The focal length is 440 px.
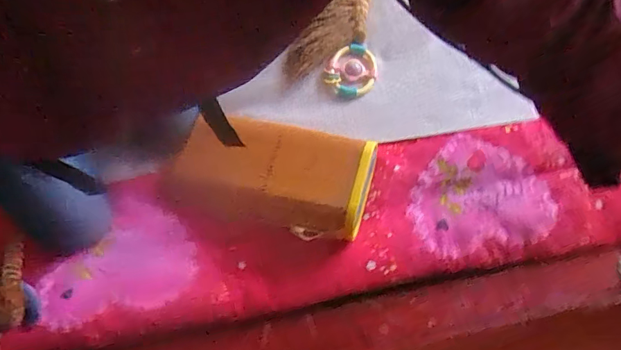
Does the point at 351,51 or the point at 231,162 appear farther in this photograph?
the point at 351,51

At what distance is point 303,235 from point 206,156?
0.776 feet

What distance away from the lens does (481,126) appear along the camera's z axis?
814 millimetres

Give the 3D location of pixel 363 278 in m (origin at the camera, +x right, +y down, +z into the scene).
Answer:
(0.085, 0.167, 0.715)

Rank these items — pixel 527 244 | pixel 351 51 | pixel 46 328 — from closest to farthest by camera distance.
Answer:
pixel 46 328, pixel 527 244, pixel 351 51

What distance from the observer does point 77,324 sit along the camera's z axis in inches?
26.03

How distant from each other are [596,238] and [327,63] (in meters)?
0.55

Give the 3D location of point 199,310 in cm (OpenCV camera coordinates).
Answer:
(-17.7, 21.6, 70.8)

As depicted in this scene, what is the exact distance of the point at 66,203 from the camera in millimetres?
732

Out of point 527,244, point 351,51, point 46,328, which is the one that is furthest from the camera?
point 351,51

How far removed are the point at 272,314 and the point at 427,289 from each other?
0.816ft

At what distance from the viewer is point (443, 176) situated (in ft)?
2.56

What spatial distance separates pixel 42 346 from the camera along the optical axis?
2.074 ft

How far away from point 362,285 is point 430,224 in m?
0.15

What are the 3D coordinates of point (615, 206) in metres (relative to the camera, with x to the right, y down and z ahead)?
(0.563, 0.058, 0.819)

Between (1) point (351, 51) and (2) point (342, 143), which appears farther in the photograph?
(1) point (351, 51)

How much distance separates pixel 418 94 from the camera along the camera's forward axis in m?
0.87

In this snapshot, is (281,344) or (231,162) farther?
(231,162)

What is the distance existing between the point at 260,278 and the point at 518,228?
1.435 ft

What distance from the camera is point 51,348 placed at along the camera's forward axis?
635 millimetres

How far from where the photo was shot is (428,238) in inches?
28.89

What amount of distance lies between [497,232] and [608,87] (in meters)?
0.39

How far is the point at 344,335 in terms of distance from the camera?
0.69m
